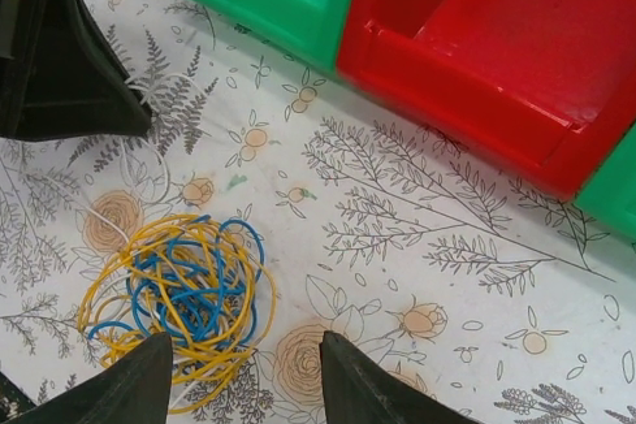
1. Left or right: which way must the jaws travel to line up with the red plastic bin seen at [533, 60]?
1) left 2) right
2)
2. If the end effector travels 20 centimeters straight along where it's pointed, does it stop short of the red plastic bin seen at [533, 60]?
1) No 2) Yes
1)
